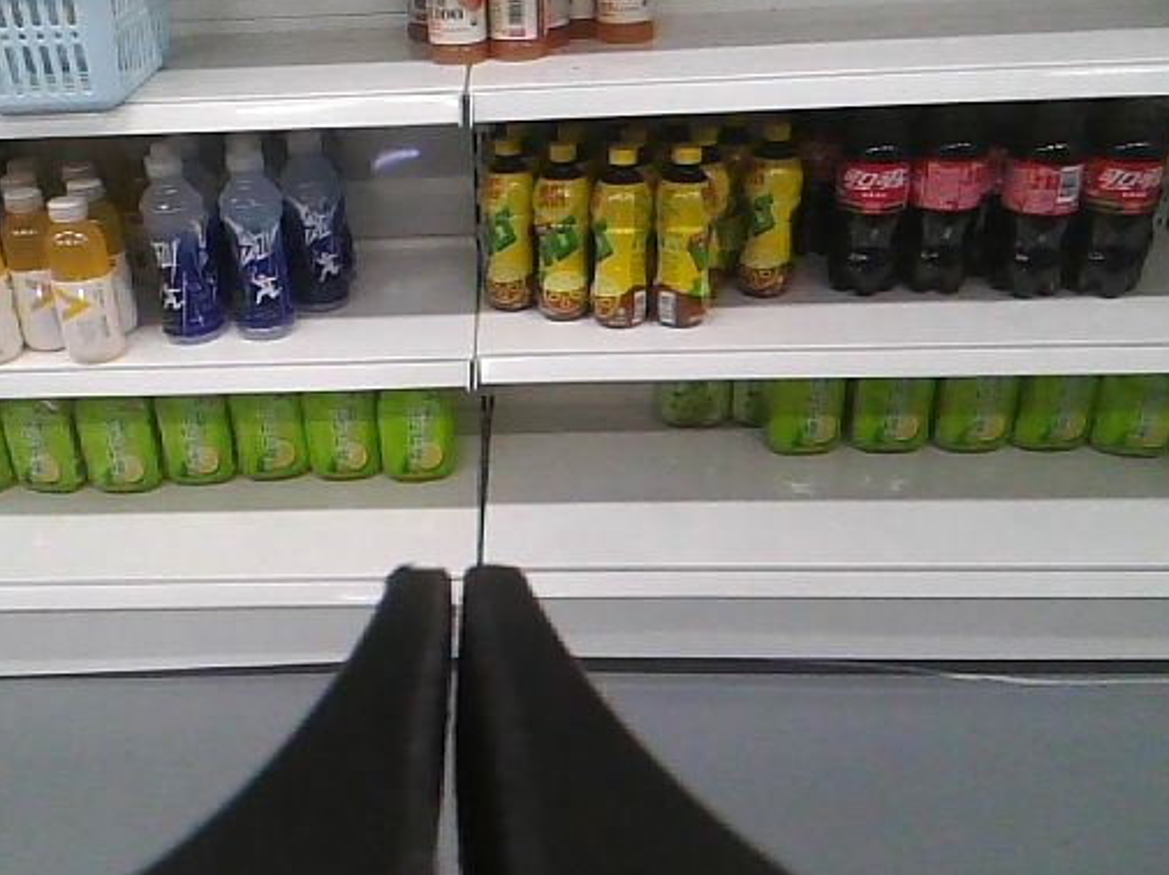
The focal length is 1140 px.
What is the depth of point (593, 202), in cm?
127.6
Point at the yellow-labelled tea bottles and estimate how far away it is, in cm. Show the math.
Location: (633, 228)
Opposite edges: (621, 144), (621, 327)
Apparent size = 327 - 144 = 183 px
Real size ≈ 20.7 cm
Distance from the camera = focal length · real size / apparent size = 1140 · 20.7 / 183 = 129.0 cm
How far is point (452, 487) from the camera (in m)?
1.506
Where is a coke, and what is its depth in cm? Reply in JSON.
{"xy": [1040, 193], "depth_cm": 127.4}
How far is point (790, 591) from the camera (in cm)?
131.8
